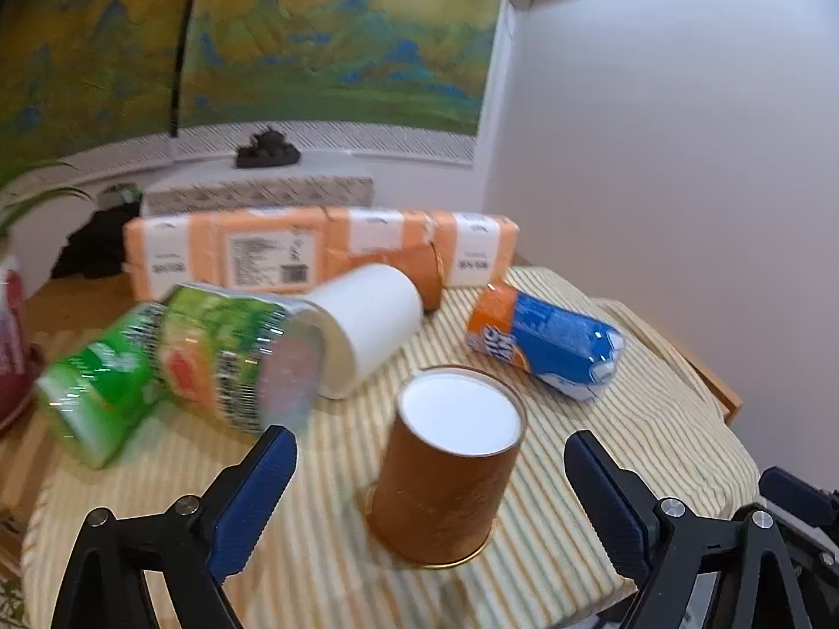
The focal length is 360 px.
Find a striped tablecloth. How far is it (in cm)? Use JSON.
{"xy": [324, 561], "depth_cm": 14.6}
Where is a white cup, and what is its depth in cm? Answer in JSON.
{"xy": [371, 326], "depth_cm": 23.3}
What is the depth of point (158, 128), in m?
1.106
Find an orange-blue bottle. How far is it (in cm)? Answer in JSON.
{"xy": [547, 344], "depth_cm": 26.7}
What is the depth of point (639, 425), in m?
0.261
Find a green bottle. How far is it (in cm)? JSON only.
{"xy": [183, 361], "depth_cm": 16.7}
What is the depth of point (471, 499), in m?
0.131
